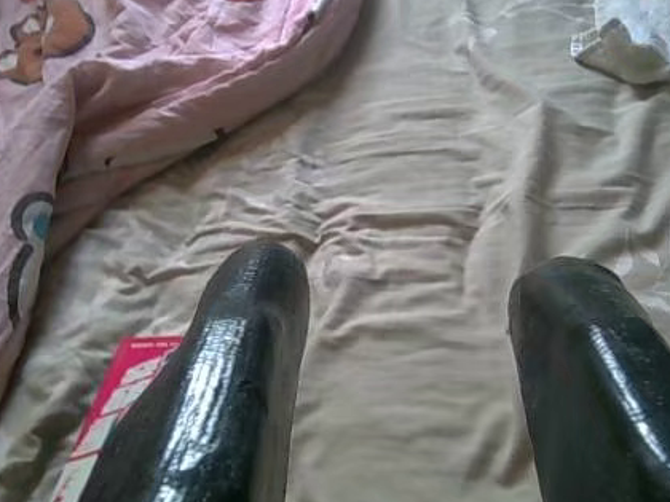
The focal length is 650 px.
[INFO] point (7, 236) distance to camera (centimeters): 60.4
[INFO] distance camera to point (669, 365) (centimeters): 6.8
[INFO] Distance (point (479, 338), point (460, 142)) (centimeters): 21.9
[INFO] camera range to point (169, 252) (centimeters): 63.5
